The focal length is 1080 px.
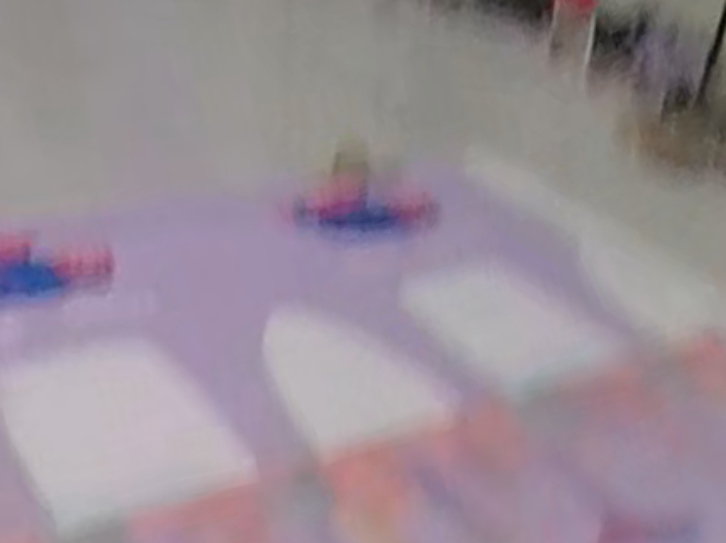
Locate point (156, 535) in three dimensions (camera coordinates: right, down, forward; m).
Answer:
(-0.155, 0.202, 0.844)

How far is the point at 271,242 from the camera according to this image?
133.7 cm

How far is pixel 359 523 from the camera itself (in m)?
0.836

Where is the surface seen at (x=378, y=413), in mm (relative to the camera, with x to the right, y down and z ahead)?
(17, 146, 1106)

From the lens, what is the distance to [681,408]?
0.997m

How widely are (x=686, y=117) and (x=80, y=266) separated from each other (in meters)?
1.165

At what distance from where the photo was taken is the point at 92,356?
113.0cm

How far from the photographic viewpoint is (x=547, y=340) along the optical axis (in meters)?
1.260

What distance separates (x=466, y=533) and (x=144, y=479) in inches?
12.87

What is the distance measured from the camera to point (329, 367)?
111.5 cm

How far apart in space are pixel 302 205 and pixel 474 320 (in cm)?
30.9

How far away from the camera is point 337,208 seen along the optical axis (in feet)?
4.740

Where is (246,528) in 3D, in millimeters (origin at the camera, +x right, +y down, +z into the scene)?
(-88, 198, 839)

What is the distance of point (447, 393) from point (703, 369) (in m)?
0.265

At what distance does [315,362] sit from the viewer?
111.8cm

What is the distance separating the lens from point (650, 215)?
166.6 centimetres
